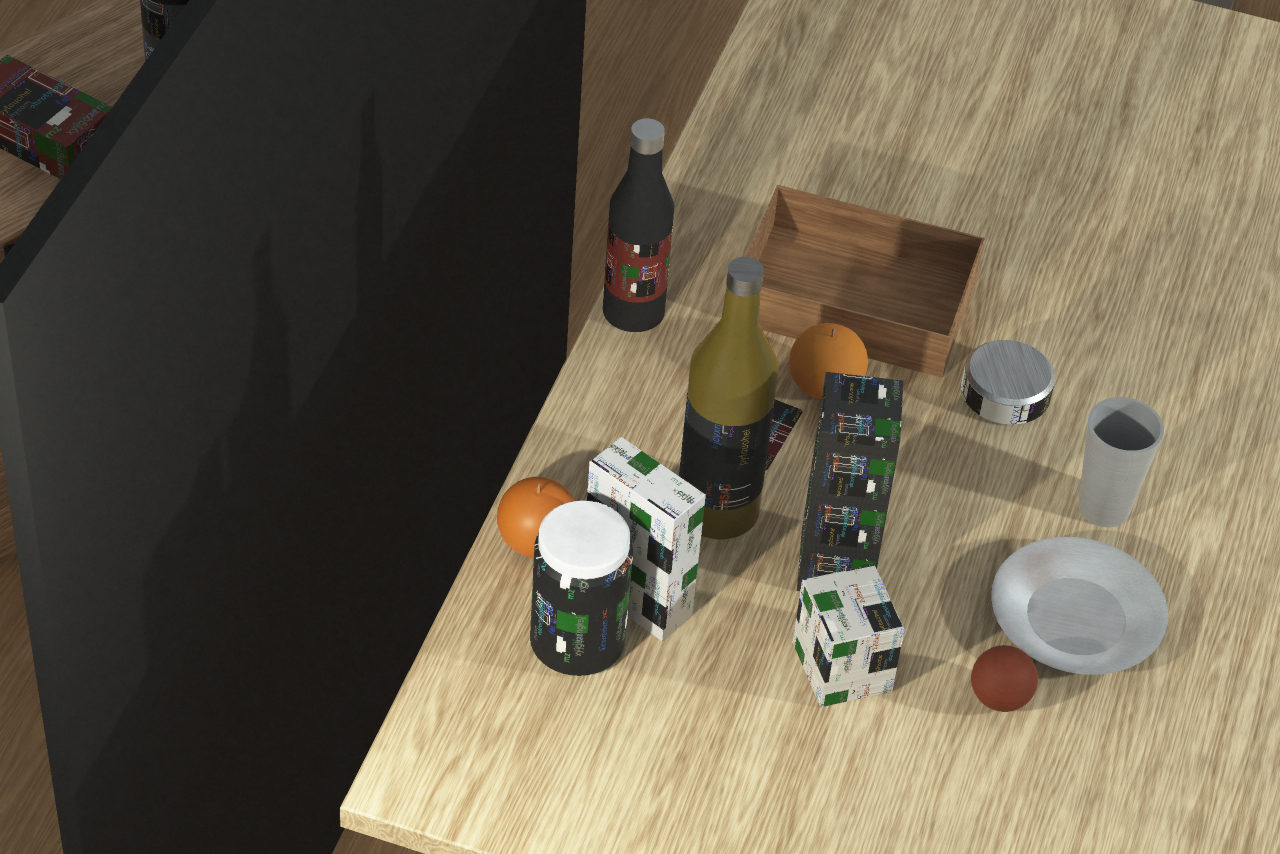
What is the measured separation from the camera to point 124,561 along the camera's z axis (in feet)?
8.066

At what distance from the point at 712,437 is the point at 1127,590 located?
40.0cm

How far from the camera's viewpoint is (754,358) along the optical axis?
8.098 ft

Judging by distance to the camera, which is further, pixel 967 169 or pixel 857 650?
pixel 967 169

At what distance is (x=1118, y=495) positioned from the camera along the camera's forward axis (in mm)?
2613

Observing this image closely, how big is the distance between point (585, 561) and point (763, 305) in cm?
46.5

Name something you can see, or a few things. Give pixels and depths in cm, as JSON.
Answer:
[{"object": "box", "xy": [654, 532], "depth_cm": 244.4}, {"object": "cup", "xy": [1117, 458], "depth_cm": 257.1}]

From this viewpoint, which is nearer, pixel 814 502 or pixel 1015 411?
pixel 814 502

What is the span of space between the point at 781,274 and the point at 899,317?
0.407 feet

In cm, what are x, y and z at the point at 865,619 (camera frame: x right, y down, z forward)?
(18.9, 16.1, 244.9)

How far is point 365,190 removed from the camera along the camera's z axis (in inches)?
111.31

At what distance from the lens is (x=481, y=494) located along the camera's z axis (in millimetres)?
3667

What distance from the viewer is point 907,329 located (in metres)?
2.737

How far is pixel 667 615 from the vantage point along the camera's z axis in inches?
98.82

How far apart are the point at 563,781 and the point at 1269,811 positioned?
0.592m

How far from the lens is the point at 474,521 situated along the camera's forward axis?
3.671 metres

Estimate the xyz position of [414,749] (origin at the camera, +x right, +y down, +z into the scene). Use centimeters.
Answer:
(-18.8, 26.9, 244.0)

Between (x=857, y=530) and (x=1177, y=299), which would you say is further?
(x=1177, y=299)
